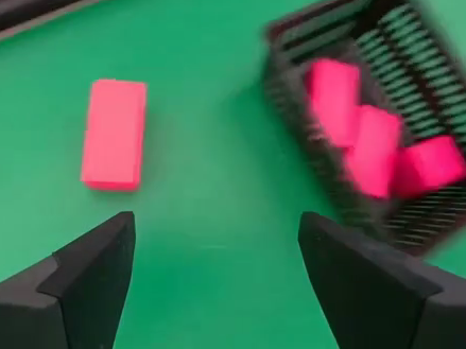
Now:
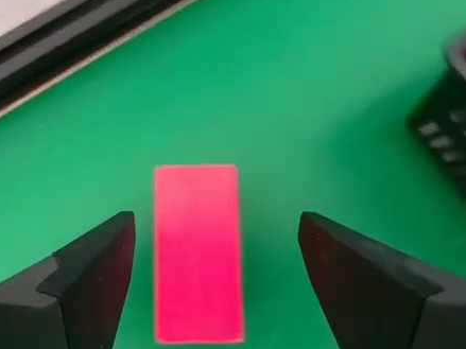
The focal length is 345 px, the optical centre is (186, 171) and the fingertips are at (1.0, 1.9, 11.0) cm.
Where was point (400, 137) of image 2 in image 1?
[252, 90]
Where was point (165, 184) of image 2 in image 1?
[97, 90]
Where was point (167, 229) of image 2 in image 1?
[94, 118]
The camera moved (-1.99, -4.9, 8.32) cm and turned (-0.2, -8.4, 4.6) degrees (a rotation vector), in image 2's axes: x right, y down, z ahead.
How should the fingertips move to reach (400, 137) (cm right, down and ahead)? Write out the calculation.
Same point in image 1: (252, 90)
Lens distortion: small
With the camera's turn undone = (252, 90) rotated by (0.2, 8.4, -4.6) degrees = (299, 78)
Parallax in x = 299 - 400 = -101 px
Pixels from centre = 299 - 186 = 113 px
Depth = (focal length * move right - pixels from centre * move ahead) / parallax = (345 * (-1.99) - 113 * 8.32) / (-101) = (-686.55 - 940.16) / (-101) = -1626.71 / (-101) = 16.1 cm
Right of the camera = (x - centre x) * depth / focal length = (400 - 186) * 16.1 / 345 = 10.0 cm
Down from the camera = (y - centre y) * depth / focal length = (137 - 171) * 16.1 / 345 = -1.6 cm
Offset = (right, down, depth) - fingertips = (10.0, -1.6, 16.1) - (1.0, 1.9, 11.0) = (9.0, -3.5, 5.1) cm
Between the fingers? no
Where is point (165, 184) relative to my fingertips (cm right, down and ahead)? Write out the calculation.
Same point in image 1: (97, 90)
Lens distortion: small
With the camera's turn undone = (97, 90) rotated by (0.2, 8.4, -4.6) degrees = (143, 96)
Parallax in y = 96 - 184 = -88 px
Pixels from centre = 96 - 171 = -75 px
Depth = (focal length * move down - pixels from centre * move ahead) / parallax = (345 * (-4.9) - (-75) * 8.32) / (-88) = (-1690.5 - (-624)) / (-88) = -1066.5 / (-88) = 12.1 cm
Right of the camera = (x - centre x) * depth / focal length = (165 - 186) * 12.1 / 345 = -0.7 cm
Down from the camera = (y - centre y) * depth / focal length = (184 - 171) * 12.1 / 345 = 0.5 cm
Offset = (right, down, depth) - fingertips = (-0.7, 0.5, 12.1) - (1.0, 1.9, 11.0) = (-1.7, -1.4, 1.1) cm
Between the fingers? no
